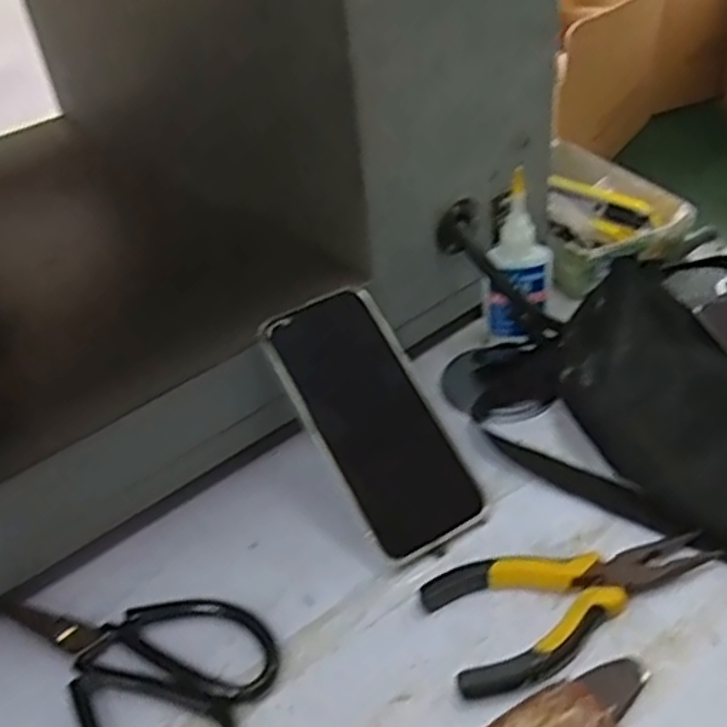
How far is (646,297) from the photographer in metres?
0.516

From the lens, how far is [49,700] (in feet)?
1.320

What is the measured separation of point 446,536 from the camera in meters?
0.468

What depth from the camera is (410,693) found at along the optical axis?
1.286 ft

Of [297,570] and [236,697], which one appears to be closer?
[236,697]

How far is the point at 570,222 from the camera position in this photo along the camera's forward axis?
663 mm

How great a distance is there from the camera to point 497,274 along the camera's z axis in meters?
0.558

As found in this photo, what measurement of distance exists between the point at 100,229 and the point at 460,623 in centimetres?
39.9

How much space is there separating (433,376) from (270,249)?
14.8cm

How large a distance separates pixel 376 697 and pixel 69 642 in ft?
0.546

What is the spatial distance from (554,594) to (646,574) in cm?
4.8

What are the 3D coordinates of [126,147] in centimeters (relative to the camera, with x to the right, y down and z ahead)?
(-20.4, -18.5, 68.4)

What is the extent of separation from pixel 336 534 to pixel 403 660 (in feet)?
0.302

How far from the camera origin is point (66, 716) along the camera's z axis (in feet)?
1.296

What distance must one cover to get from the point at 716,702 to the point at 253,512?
0.270 metres

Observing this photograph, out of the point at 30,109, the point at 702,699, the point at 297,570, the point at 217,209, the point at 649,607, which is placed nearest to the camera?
the point at 702,699

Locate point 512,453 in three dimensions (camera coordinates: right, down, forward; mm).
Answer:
(95, 58, 513)

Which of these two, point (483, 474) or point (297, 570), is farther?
point (483, 474)

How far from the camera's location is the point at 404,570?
45.1cm

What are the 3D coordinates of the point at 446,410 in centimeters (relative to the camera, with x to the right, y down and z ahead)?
(5.7, 3.3, 55.0)

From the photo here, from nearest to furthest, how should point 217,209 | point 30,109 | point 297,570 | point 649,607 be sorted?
point 649,607
point 297,570
point 217,209
point 30,109

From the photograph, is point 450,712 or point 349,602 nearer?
point 450,712

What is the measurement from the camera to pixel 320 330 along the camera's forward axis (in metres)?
0.491
